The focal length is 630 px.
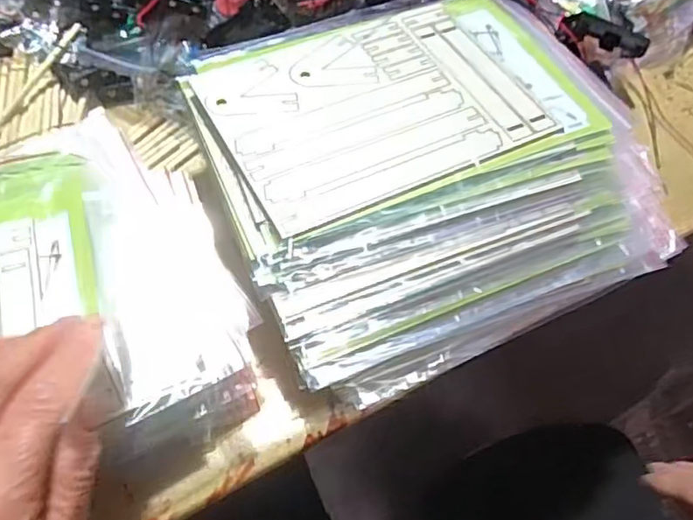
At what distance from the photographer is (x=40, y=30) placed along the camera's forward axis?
44.5cm

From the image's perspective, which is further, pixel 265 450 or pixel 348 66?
pixel 348 66

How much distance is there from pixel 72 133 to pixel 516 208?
0.25 m

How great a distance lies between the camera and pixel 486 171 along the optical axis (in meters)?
0.35

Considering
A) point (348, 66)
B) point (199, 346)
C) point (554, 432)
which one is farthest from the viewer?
point (554, 432)

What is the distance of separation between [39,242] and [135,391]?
0.09m

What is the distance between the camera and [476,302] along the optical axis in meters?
0.35

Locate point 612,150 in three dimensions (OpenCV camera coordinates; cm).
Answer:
(15.7, -6.6, 37.8)

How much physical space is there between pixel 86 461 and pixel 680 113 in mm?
472

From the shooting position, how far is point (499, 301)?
0.36m

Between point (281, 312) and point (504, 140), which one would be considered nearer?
point (281, 312)

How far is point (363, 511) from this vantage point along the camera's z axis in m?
1.01

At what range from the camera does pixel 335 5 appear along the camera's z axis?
0.47m

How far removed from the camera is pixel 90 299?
0.932ft

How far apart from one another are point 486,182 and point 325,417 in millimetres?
155

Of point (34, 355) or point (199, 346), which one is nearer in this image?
point (34, 355)

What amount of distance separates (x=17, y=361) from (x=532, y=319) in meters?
0.28

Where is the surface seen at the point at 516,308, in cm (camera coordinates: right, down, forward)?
(9.7, 2.7, 36.5)

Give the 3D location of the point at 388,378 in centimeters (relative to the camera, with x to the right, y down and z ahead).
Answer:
(2.3, 6.4, 34.5)

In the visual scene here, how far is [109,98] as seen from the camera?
44.4 cm

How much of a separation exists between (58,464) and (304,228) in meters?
0.15

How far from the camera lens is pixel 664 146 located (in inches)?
18.52

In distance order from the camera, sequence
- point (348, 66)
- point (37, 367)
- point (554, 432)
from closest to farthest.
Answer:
1. point (37, 367)
2. point (348, 66)
3. point (554, 432)
